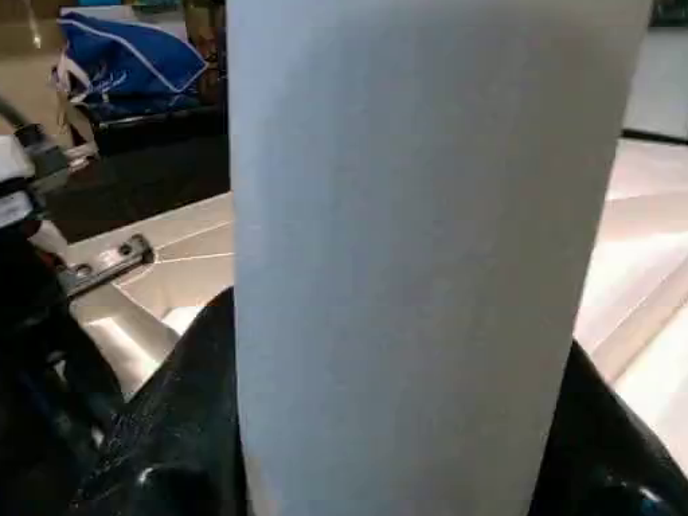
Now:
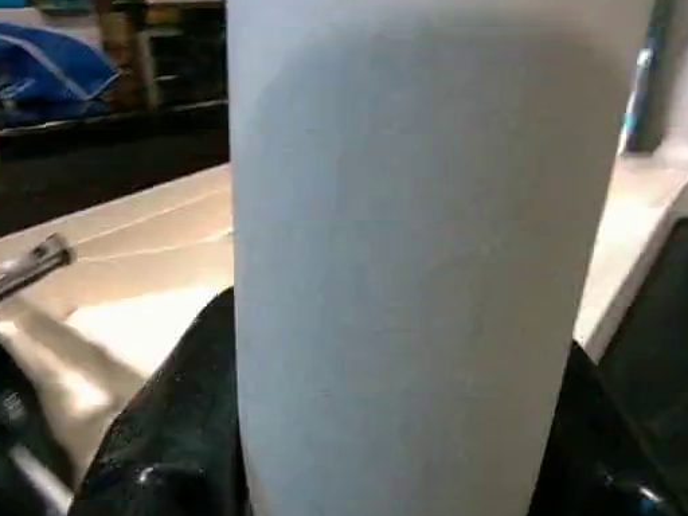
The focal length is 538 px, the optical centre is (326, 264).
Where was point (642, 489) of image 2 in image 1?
on the gripper
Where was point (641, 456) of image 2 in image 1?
on the gripper
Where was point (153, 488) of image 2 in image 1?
on the gripper
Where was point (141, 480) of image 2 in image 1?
on the gripper
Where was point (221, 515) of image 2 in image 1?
on the gripper
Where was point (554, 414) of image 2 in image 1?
on the gripper
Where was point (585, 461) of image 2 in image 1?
on the gripper
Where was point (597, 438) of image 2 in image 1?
on the gripper
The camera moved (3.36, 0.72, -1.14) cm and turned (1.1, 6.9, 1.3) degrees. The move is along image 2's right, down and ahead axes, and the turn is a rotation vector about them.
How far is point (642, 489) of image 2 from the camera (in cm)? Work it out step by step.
Same point in image 1: it moves with the camera, so can't triangulate
Depth by eye ~ 5.6 cm
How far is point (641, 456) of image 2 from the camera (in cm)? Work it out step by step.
Same point in image 1: it moves with the camera, so can't triangulate
Depth by eye ~ 6.0 cm
